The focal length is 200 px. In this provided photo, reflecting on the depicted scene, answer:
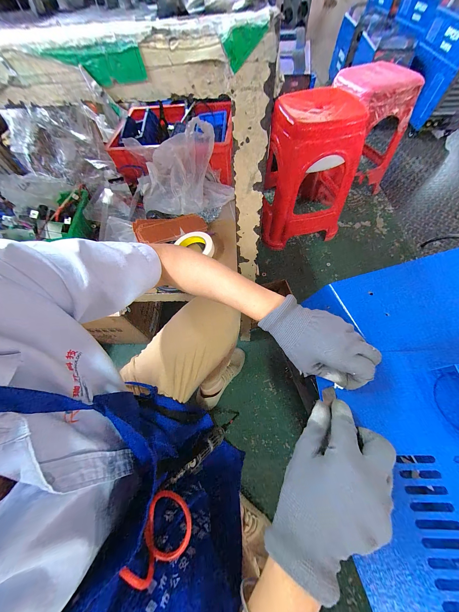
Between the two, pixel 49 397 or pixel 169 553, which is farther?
pixel 169 553

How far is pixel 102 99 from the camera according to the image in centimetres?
20.0

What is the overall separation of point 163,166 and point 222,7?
1.615 feet

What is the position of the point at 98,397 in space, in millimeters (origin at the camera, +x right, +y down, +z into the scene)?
(-161, 113, 253)

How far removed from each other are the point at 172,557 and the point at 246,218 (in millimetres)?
542

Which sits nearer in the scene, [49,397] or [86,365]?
[49,397]

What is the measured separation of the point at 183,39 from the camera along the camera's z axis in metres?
0.170

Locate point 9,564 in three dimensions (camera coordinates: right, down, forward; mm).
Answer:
(-143, 168, 132)

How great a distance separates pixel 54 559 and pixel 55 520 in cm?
2.6

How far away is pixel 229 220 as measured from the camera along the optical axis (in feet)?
2.030

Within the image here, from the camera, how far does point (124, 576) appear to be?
0.270 metres

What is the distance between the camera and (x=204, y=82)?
191mm

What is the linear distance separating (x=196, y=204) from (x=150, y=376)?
48.5 centimetres

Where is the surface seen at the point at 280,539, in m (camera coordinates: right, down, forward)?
(0.044, 0.198, 0.173)

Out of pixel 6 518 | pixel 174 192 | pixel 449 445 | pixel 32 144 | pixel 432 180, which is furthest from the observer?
pixel 432 180

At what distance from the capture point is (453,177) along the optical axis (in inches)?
47.81

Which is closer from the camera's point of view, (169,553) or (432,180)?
(169,553)

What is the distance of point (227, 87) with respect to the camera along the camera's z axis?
7.54 inches

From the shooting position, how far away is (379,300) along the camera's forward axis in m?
0.325

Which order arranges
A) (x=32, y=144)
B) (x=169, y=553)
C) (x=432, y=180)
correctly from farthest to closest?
(x=432, y=180) > (x=32, y=144) > (x=169, y=553)

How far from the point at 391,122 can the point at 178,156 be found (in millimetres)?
1620

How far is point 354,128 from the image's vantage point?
2.281ft
